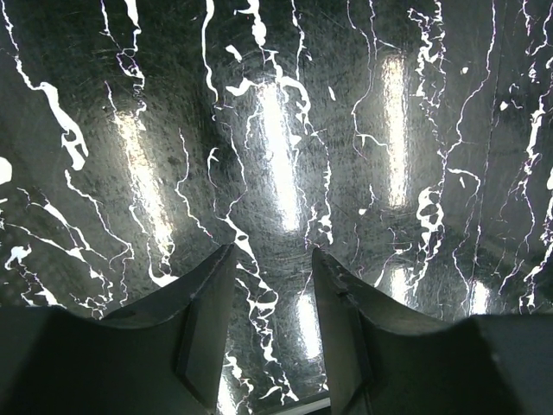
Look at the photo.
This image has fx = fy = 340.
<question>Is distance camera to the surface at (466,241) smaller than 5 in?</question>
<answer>nope</answer>
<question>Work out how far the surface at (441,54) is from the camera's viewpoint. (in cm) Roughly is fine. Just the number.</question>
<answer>23</answer>
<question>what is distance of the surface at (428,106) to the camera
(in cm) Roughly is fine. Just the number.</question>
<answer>25</answer>
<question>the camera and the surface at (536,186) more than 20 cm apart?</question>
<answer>yep</answer>
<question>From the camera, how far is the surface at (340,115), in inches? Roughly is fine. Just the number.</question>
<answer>9</answer>
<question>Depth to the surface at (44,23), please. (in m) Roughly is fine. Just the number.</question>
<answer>0.18</answer>
